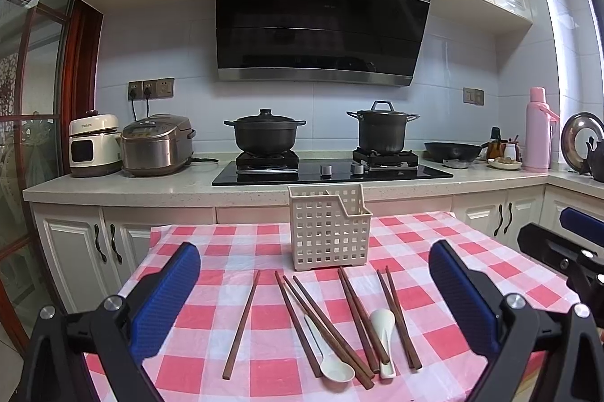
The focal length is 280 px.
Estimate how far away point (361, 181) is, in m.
0.832
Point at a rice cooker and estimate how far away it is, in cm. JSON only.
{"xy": [155, 145], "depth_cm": 84.9}
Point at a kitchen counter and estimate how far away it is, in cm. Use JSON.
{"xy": [114, 185], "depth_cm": 72.7}
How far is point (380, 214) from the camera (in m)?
0.793
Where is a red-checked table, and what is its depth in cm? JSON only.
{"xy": [504, 268], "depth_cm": 44.2}
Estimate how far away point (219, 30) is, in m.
0.981
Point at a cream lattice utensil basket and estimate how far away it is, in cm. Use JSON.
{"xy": [327, 228], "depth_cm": 48.7}
